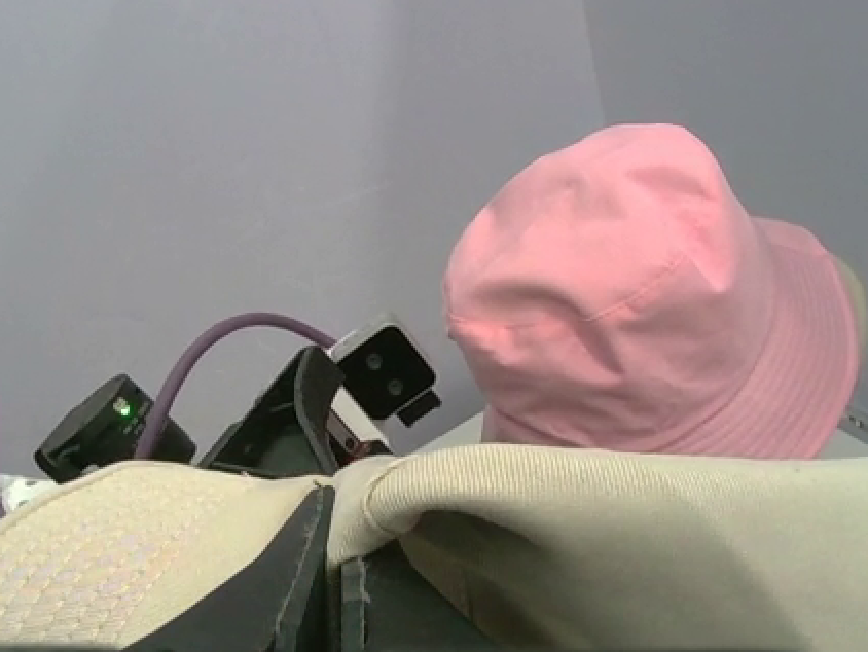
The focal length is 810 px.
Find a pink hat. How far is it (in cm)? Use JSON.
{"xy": [630, 315], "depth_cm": 40.2}
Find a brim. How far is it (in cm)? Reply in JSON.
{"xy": [784, 412], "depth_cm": 44.5}
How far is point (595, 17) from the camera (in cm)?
93.0
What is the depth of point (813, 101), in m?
0.731
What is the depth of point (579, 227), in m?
0.423
